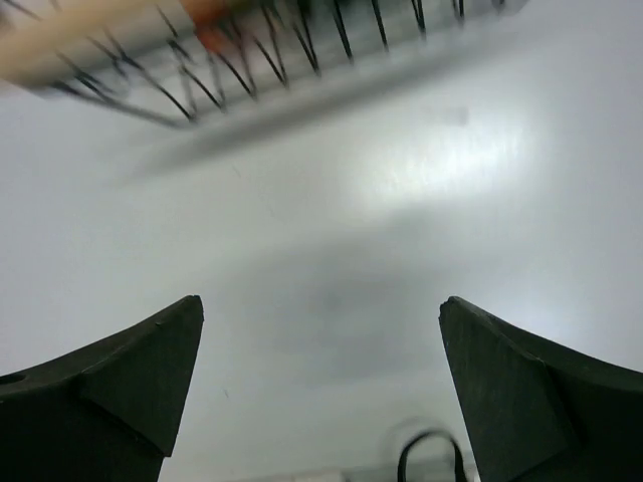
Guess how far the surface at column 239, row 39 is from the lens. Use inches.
12.6 in.
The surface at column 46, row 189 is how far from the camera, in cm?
37.1 cm.
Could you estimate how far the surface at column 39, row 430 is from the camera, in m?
0.063 m.
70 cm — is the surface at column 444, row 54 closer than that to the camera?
Yes.
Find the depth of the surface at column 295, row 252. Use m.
0.335 m.
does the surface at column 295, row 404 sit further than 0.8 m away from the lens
No.
